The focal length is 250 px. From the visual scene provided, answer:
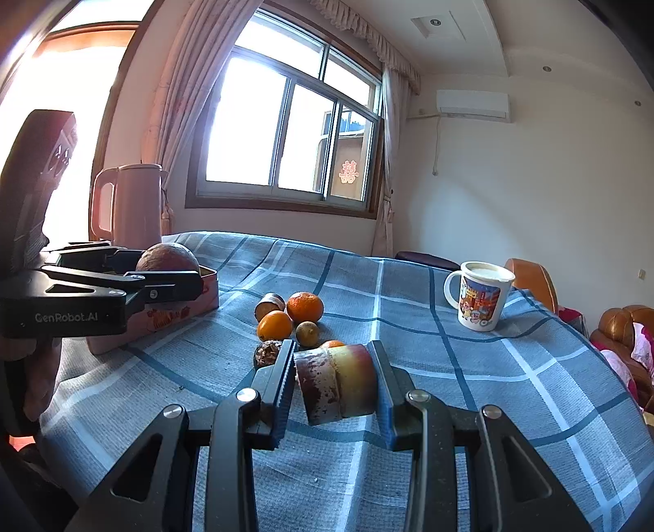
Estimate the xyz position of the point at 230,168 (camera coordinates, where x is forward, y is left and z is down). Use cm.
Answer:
(132.7, 60.5, -68.9)

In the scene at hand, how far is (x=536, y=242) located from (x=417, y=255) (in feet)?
3.91

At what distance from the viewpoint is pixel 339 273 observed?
1.556 ft

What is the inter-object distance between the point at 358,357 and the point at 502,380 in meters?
0.24

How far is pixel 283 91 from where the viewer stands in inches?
53.58

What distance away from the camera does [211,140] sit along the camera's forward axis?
1.10 m

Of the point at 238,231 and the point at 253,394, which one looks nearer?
the point at 253,394

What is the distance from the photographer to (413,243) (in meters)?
2.54

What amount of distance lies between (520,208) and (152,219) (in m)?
2.56

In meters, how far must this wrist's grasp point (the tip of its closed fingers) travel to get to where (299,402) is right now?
0.08

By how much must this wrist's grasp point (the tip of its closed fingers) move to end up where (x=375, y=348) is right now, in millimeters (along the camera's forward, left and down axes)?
(-26, -18, -8)

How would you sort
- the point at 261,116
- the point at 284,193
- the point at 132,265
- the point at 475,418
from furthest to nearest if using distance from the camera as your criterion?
the point at 284,193, the point at 261,116, the point at 132,265, the point at 475,418

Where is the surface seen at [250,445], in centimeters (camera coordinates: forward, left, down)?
(6.2, 2.4, 5.0)

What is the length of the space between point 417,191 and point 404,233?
47.6 cm

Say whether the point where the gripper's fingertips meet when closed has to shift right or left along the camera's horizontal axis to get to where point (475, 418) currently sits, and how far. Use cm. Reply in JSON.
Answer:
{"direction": "right", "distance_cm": 4.8}

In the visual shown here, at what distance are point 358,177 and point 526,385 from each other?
2.37 metres

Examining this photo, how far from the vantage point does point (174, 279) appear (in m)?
0.13

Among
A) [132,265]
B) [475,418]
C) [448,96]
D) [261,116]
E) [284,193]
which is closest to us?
[475,418]

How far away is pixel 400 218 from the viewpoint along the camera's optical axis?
2.58 metres

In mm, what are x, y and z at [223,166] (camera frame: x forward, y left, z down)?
(1290, 634, -690)

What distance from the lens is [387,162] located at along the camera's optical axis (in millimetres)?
2201

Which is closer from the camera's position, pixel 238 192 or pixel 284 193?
pixel 238 192

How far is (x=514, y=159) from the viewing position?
166.5 centimetres

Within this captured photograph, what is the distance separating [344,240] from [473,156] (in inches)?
61.35

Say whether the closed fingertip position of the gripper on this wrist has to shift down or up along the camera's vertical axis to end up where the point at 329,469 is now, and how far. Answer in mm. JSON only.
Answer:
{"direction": "down", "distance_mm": 79}

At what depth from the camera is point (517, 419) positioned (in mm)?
159
